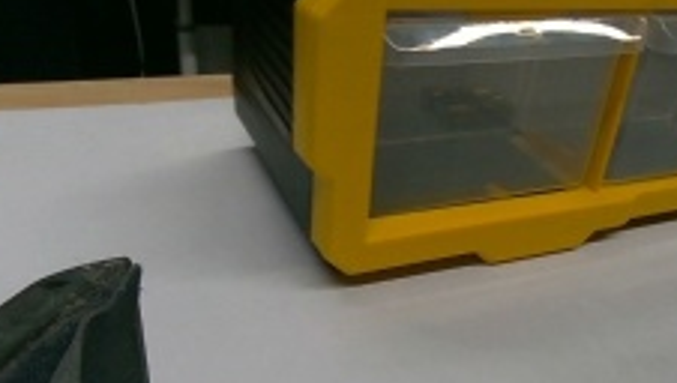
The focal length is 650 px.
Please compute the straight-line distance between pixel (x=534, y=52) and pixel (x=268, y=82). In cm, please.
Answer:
10.3 cm.
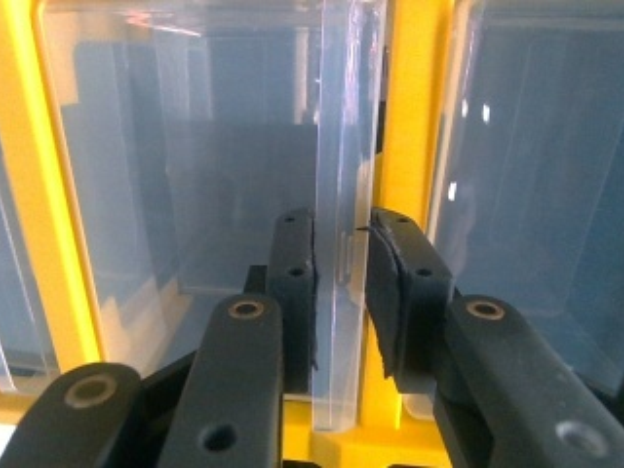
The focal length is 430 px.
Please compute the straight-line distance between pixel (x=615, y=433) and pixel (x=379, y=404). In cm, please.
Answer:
8.1 cm.
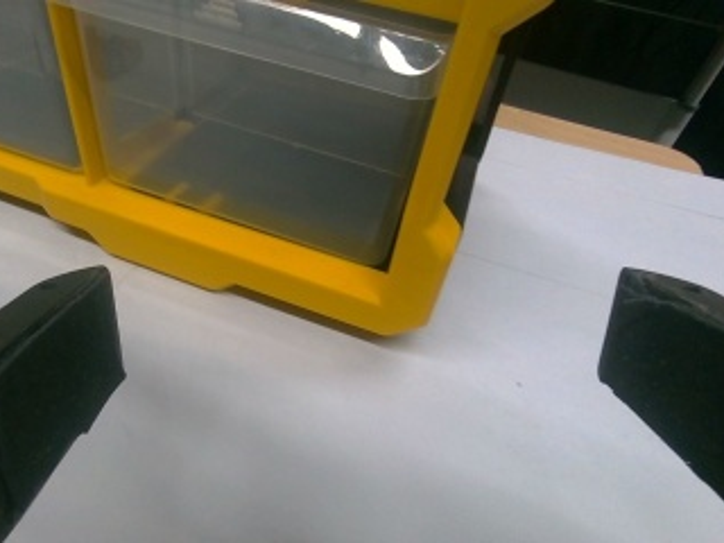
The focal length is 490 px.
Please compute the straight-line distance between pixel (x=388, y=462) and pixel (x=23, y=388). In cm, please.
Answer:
11.0 cm.
